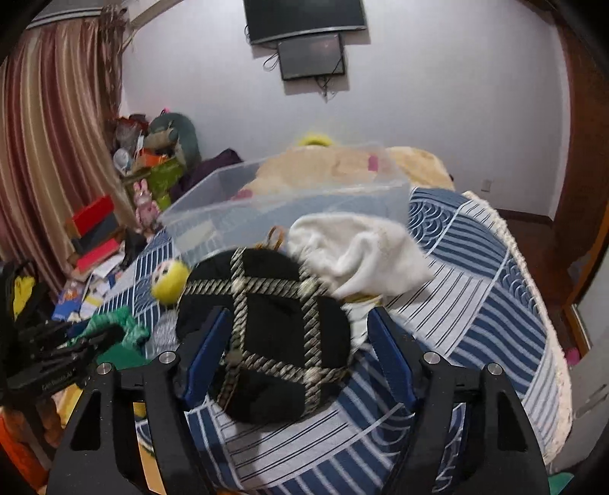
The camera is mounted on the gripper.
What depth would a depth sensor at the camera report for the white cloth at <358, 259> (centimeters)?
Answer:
Estimated at 15.6cm.
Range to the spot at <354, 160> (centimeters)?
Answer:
About 30.1cm from the camera.
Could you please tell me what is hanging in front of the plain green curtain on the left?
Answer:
The curtain is striped, not plain green.
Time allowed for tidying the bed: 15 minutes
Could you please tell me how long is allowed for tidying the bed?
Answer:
The time allowed for tidying the bed is 15 minutes.
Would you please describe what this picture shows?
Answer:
A gripper's black fingers reach toward a black fabric item with pale braided trim, lying on a patterned cover with a bin and other belongings in a cluttered room.
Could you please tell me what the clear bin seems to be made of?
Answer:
Transparent plastic
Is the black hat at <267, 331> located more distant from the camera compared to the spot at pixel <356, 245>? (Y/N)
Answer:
N
